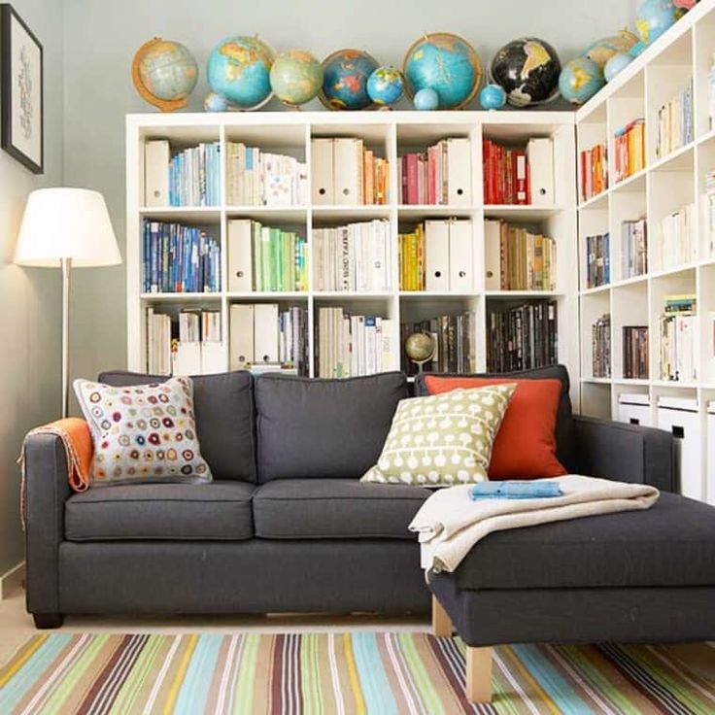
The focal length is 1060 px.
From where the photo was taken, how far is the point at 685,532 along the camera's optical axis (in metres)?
2.59

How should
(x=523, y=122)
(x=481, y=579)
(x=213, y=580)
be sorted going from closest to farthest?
1. (x=481, y=579)
2. (x=213, y=580)
3. (x=523, y=122)

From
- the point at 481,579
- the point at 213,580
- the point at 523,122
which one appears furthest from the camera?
the point at 523,122

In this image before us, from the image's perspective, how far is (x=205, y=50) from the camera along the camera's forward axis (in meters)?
4.77

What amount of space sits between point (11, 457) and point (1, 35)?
1.55 metres

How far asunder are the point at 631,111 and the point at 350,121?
3.74ft

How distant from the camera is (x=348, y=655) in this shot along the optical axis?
298 cm

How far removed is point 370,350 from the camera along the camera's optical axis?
14.8ft

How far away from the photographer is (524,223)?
191 inches

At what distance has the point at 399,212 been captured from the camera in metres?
4.55

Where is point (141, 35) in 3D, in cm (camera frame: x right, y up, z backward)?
(-98, 146, -478)

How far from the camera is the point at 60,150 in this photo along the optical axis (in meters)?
4.74

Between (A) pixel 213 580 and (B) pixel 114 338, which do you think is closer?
(A) pixel 213 580

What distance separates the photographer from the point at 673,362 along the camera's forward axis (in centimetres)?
350

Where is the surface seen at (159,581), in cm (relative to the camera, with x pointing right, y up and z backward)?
(-62, -70, -329)

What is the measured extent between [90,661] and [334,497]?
0.86 metres

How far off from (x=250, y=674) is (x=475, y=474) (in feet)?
3.35

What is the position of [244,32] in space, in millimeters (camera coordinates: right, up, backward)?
(-513, 1473, -4785)

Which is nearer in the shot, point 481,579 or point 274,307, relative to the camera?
point 481,579

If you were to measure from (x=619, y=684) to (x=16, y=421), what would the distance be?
2.42 m

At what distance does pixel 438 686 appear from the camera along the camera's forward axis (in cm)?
269

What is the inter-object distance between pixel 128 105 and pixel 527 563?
123 inches

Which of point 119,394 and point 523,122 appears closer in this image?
point 119,394
